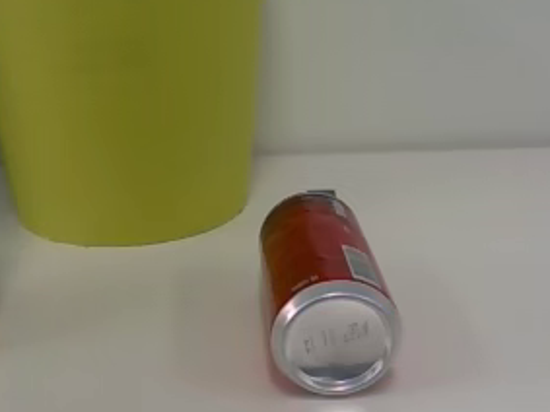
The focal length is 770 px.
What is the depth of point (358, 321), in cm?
29.6
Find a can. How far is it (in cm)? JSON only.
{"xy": [327, 311], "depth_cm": 29.4}
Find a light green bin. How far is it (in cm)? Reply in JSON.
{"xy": [113, 4], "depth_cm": 39.1}
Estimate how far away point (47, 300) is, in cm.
39.9
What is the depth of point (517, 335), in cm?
35.3
